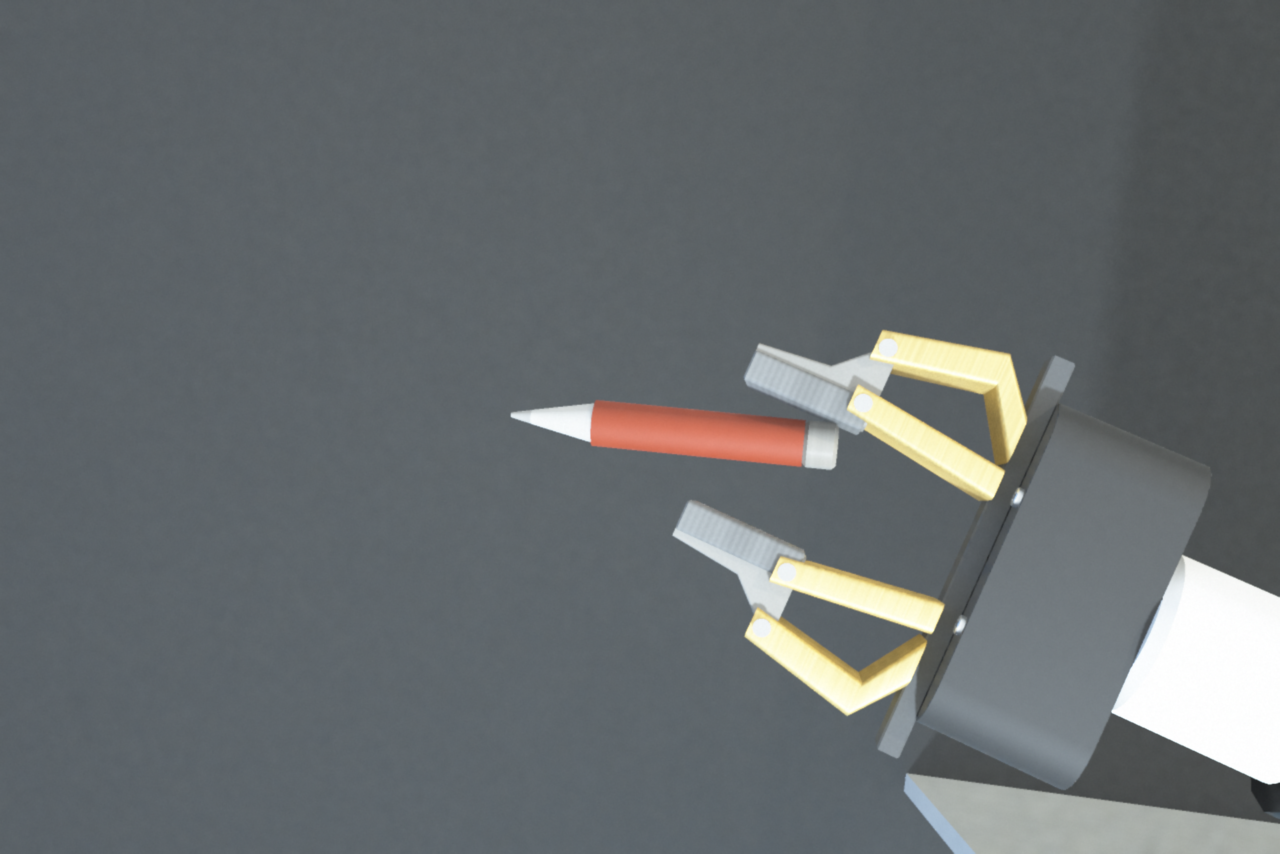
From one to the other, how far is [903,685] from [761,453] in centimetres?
6.7

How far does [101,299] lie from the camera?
4.747 ft

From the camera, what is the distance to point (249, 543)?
144.1cm

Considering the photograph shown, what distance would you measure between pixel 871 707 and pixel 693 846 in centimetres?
25.3

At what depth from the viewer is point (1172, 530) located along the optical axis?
30.3cm

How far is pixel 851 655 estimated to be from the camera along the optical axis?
1.441 meters

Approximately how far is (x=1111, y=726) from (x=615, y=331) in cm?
71.2

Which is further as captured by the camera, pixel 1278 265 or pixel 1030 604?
pixel 1278 265

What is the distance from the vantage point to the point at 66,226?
4.753ft

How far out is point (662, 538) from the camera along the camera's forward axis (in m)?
1.443

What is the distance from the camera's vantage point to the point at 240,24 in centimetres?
145.5

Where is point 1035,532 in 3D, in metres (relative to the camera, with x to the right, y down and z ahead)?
(0.095, 0.025, 0.307)

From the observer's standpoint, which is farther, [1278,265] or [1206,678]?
[1278,265]

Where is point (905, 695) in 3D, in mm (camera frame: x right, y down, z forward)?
(66, 67, 318)

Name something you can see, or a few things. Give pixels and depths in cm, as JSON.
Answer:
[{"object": "marker", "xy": [694, 432], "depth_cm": 32.9}]

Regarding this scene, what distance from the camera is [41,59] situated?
1.453m

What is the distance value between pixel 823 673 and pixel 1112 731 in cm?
125.8
